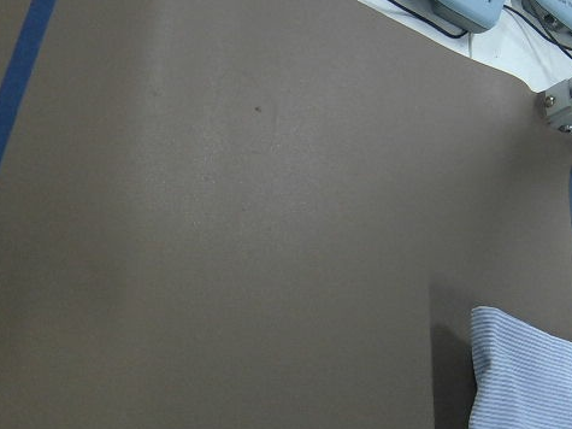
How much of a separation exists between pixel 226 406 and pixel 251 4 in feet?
0.76

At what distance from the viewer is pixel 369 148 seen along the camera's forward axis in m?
0.35

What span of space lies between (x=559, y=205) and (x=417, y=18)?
265 millimetres

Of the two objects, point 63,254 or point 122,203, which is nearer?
point 63,254

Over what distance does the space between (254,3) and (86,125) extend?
0.14 meters

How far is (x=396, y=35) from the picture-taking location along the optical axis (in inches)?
15.79

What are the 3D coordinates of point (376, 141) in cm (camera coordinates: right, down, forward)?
(5.8, -4.6, 35.8)

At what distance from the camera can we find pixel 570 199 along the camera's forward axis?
44.4 centimetres

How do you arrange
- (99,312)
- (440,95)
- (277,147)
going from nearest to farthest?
(99,312) → (277,147) → (440,95)

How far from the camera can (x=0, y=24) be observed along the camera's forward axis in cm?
26.0

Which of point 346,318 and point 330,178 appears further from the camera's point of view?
point 330,178

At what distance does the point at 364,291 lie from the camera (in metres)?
0.32

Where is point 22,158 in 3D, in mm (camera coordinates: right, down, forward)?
(-116, -25, 246)

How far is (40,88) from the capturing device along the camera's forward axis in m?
0.26

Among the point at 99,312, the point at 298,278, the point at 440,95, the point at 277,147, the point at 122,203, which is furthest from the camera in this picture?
the point at 440,95

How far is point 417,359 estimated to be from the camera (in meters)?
0.32

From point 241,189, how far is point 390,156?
11.3cm

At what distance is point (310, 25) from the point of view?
0.36 meters

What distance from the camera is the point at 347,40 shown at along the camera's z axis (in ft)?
1.23

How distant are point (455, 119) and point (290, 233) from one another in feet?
0.57

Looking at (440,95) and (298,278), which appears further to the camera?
(440,95)

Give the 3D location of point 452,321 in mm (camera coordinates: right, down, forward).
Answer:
(101, 65, 342)
